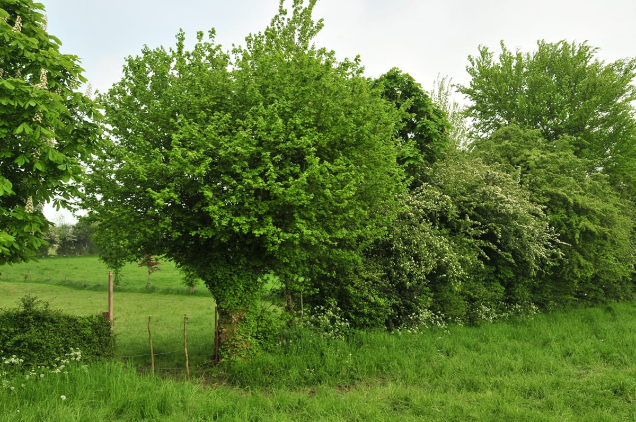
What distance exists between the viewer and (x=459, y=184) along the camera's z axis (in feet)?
47.5

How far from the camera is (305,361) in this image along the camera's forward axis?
30.3ft

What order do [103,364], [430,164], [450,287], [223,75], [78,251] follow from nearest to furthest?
[103,364], [223,75], [450,287], [430,164], [78,251]

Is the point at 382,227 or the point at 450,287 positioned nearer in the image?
the point at 382,227

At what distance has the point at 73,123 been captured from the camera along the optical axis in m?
6.41

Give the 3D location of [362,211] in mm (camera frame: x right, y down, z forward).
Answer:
(1208, 0, 9789)

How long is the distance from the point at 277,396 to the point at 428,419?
2.89 meters

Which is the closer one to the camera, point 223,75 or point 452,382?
point 452,382

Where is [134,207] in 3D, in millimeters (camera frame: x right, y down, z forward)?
(-4934, -100, 9781)

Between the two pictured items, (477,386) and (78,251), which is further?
(78,251)

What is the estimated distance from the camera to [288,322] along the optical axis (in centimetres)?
1116

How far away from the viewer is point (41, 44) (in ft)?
20.6

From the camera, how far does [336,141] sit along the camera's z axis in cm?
1016

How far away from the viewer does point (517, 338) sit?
482 inches

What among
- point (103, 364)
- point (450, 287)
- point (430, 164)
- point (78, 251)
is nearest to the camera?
point (103, 364)

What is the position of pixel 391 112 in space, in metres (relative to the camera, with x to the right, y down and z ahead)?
(2.53, -3.38, 12.45)

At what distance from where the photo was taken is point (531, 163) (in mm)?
17219

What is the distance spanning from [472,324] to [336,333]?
5.79 m

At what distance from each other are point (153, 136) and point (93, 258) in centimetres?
5013

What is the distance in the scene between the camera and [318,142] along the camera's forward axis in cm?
946

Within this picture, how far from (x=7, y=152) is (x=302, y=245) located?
6647 millimetres

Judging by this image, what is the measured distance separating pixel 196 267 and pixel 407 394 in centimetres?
651

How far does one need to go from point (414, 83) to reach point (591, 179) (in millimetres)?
10785
